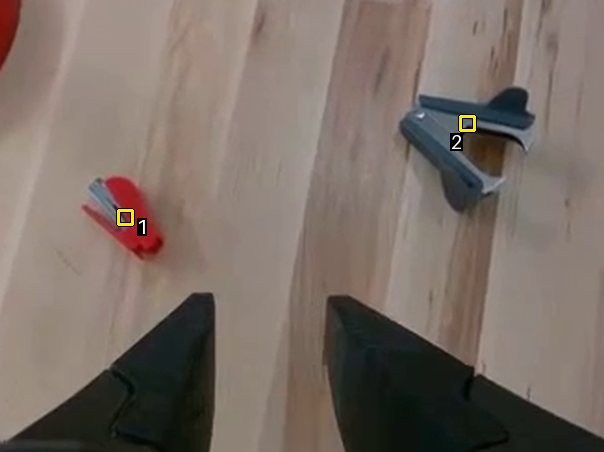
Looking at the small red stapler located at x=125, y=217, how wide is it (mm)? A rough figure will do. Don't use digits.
Twenty-two millimetres

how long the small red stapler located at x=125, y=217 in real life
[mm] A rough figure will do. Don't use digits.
Forty-five millimetres

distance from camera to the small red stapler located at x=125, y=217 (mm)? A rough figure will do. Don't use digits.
Two hundred eighty-one millimetres

